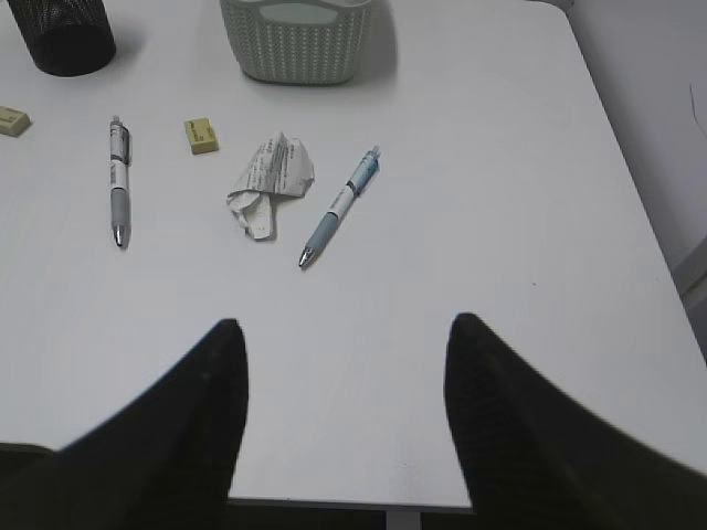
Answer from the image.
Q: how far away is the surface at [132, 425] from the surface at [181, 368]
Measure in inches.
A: approx. 0.7 in
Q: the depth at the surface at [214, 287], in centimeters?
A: approx. 38.9 cm
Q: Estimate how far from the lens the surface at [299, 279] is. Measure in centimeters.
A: approx. 39.8 cm
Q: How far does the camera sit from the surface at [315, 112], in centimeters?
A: approx. 51.5 cm
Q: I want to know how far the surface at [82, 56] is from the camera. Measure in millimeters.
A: approx. 513 mm
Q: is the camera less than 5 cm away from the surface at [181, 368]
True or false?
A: false
